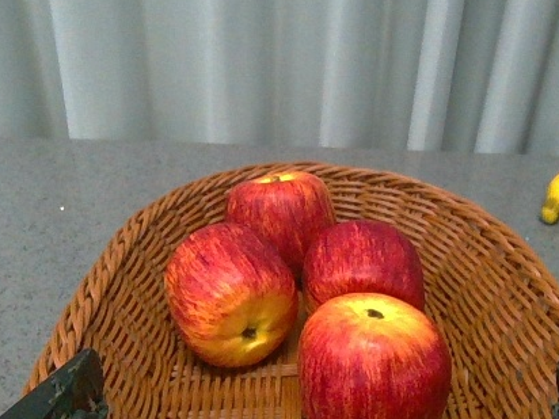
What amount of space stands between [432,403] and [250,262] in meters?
0.105

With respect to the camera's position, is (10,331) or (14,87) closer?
(10,331)

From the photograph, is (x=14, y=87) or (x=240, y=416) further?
(x=14, y=87)

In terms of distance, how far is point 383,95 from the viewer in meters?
0.645

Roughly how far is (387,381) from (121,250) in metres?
0.162

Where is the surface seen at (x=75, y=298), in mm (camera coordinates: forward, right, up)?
(255, -98, -43)

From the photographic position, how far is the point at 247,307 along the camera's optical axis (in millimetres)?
260

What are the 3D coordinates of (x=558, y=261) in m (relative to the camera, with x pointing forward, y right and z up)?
(0.425, 0.219, -0.041)

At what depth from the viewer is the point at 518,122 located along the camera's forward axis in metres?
0.635

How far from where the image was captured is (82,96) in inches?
24.66

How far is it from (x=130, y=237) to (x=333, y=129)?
38.3 cm

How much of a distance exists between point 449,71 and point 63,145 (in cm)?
44.5

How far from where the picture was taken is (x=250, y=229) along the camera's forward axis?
296mm

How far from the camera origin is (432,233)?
365 millimetres

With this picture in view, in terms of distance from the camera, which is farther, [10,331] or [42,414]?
[10,331]

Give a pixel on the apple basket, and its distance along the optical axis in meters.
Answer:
(490, 275), 0.309 meters

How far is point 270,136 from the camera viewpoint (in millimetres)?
674

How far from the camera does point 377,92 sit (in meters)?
0.641
